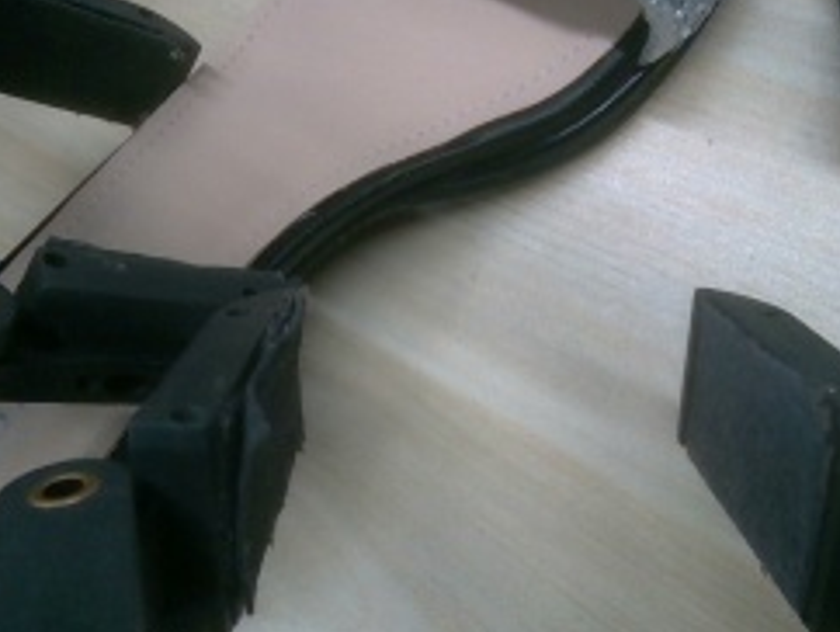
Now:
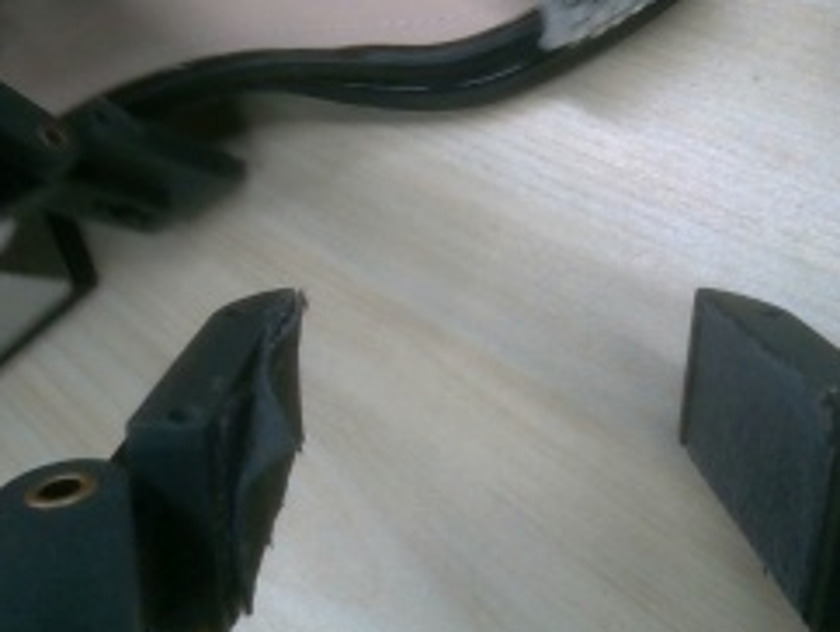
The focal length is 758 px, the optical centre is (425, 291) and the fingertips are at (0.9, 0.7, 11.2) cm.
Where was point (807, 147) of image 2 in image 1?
[755, 204]
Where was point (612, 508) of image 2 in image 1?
[588, 539]
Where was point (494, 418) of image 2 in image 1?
[477, 455]
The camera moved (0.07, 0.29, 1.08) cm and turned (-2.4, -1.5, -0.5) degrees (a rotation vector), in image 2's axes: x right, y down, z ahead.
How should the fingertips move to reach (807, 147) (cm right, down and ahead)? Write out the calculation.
In image 1: (755, 204)
Lens distortion: small
Corrected for the turn = (755, 204) rotated by (2.4, 1.5, 0.5) degrees = (782, 173)
Parallax in y = 173 − 147 = 26 px
Pixels from centre = 173 − 291 = -118 px
Depth = (focal length × move down − pixels from centre × move ahead) ÷ parallax = (758 × 0.29 − (-118) × 1.08) ÷ 26 = (219.82 − (-127.44)) ÷ 26 = 347.26 ÷ 26 = 13.4 cm
Right of the camera = (x − centre x) × depth ÷ focal length = (807 − 425) × 13.4 ÷ 758 = 6.8 cm
Down from the camera = (y − centre y) × depth ÷ focal length = (147 − 291) × 13.4 ÷ 758 = -2.5 cm
From the fingertips = (right, down, depth) − fingertips = (6.8, -2.5, 13.4) − (0.9, 0.7, 11.2) = (5.9, -3.2, 2.2) cm
Between the fingers? no
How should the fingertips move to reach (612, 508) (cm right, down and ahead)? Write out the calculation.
In image 1: (588, 539)
Lens distortion: small, but the parallax is too slight for a reliable depth
Depth ≈ 12.5 cm
Right of the camera = (x − centre x) × depth ÷ focal length = (612 − 425) × 12.5 ÷ 758 = 3.1 cm
Down from the camera = (y − centre y) × depth ÷ focal length = (508 − 291) × 12.5 ÷ 758 = 3.6 cm
From the fingertips = (right, down, depth) − fingertips = (3.1, 3.6, 12.5) − (0.9, 0.7, 11.2) = (2.2, 2.9, 1.3) cm
Between the fingers? no
